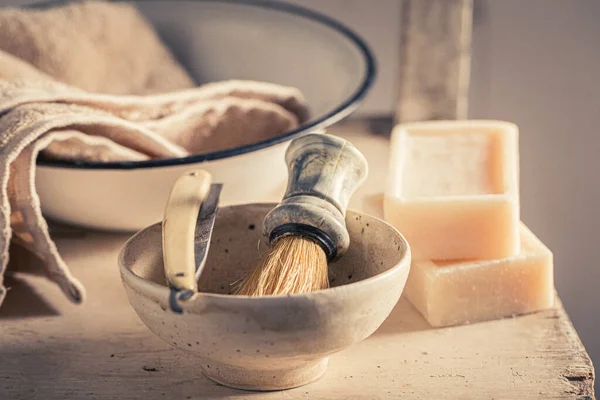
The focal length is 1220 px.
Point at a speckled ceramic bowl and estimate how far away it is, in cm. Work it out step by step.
Pixel: (267, 320)
Endpoints: (135, 308), (401, 292)
Apparent span = √((401 - 135)² + (308 - 292)²) = 266 px
Actual span ≈ 11.4 cm
Distance from the camera = focal length · actual span / apparent span = 1220 · 11.4 / 266 = 52.3 cm
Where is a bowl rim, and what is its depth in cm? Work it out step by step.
Pixel: (330, 291)
Endpoints: (122, 279), (410, 263)
Apparent span = √((410 - 122)² + (279 - 263)²) = 288 px
Actual span ≈ 12.3 cm
Distance from the camera = focal length · actual span / apparent span = 1220 · 12.3 / 288 = 52.1 cm
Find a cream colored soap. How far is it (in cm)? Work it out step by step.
Pixel: (484, 286)
Endpoints: (408, 298), (552, 274)
Apparent span = √((552 - 408)² + (298 - 274)²) = 146 px
Actual span ≈ 7.6 cm
Distance from the camera = focal length · actual span / apparent span = 1220 · 7.6 / 146 = 63.5 cm
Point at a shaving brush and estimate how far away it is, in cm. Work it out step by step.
Pixel: (307, 217)
Endpoints: (277, 293), (339, 139)
Apparent span = √((339 - 277)² + (293 - 139)²) = 166 px
Actual span ≈ 7.8 cm
Distance from the camera = focal length · actual span / apparent span = 1220 · 7.8 / 166 = 57.3 cm
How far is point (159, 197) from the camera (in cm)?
70.2
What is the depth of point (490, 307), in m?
0.64
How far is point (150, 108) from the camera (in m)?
0.73
